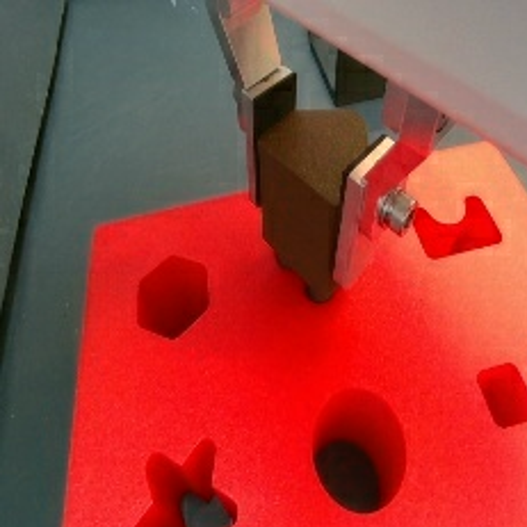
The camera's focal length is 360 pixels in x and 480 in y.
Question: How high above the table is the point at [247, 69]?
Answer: 0.118 metres

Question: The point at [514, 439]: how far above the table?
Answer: 0.055 metres

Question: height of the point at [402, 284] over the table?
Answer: 0.055 metres

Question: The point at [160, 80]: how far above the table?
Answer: 0.000 metres

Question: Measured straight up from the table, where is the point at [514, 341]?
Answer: 0.054 metres

